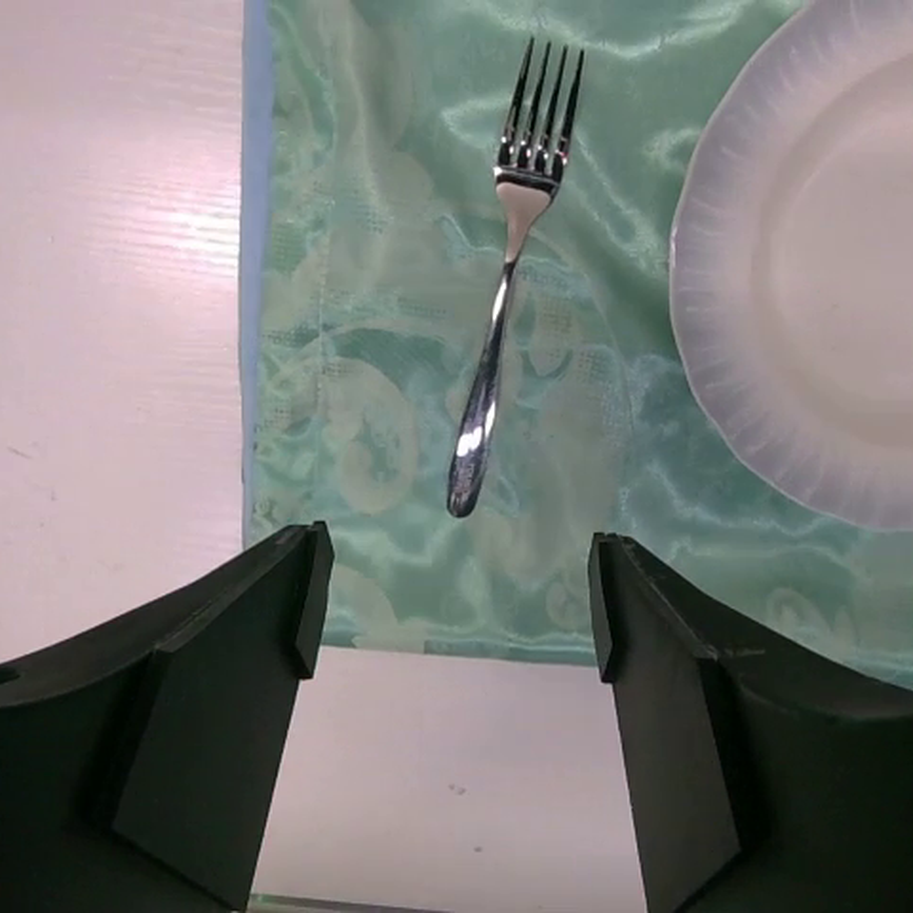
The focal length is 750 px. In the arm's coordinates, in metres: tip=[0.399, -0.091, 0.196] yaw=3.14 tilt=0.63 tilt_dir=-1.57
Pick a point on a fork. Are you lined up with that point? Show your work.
Fork: pixel (529, 170)
Going straight down, the gripper lands at: (475, 401)
Offset right in the picture ≈ 0.022 m
Offset up in the picture ≈ 0.092 m
Picture right, in the arm's axes = (cos(yaw), sin(yaw)) = (cos(3.14), sin(3.14)) = (-1.000, 0.002)
Picture up, in the arm's axes = (-sin(yaw), cos(yaw)) = (-0.002, -1.000)
Move = offset right * picture right + offset up * picture up = 0.022 * (-1.000, 0.002) + 0.092 * (-0.002, -1.000) = (-0.022, -0.092) m
New position = tip + move = (0.399, -0.091) + (-0.022, -0.092) = (0.377, -0.183) m
Distance to move = sqrt((-0.022)^2 + (-0.092)^2) = 0.095 m
Lined up (within 0.02 m)? 0.095 >= 0.02, so no
